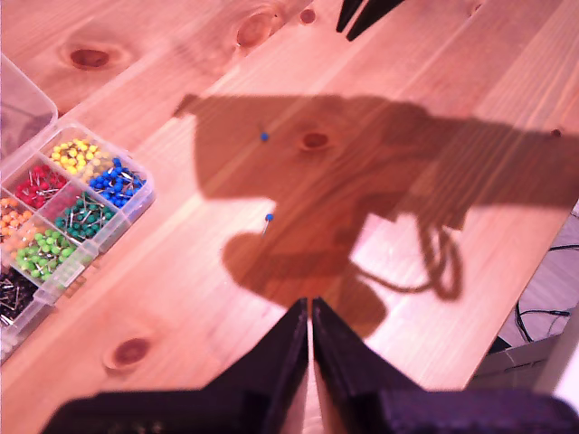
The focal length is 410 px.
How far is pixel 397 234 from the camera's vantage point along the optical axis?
239mm

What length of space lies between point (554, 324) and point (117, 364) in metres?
1.148

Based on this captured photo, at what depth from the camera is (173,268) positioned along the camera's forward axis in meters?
0.219

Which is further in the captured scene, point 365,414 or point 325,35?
point 325,35

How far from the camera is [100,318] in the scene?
0.675ft

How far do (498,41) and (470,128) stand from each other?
0.283ft

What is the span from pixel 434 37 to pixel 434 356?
0.731ft

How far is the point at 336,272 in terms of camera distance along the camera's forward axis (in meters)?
0.227

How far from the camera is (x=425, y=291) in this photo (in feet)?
0.748

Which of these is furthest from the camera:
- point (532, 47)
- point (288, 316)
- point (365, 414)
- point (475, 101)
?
point (532, 47)

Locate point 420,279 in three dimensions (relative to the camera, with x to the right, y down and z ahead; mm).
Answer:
(70, 33, 230)

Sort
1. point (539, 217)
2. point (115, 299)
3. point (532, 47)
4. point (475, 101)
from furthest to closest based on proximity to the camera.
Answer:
1. point (532, 47)
2. point (475, 101)
3. point (539, 217)
4. point (115, 299)

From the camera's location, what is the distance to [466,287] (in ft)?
0.759

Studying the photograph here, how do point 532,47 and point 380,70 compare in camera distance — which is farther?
point 532,47

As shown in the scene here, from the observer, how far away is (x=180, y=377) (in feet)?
0.655

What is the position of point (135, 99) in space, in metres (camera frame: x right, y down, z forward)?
(-0.099, -0.076, 0.254)

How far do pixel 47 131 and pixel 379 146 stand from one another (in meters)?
0.198

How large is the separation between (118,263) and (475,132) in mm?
233

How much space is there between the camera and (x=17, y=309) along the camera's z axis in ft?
0.644

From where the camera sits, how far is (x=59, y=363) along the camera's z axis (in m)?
0.196

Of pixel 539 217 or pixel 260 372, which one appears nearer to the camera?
pixel 260 372

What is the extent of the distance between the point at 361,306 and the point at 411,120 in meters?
0.129

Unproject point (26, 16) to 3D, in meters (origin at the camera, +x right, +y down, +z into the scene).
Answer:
(-0.177, -0.135, 0.268)
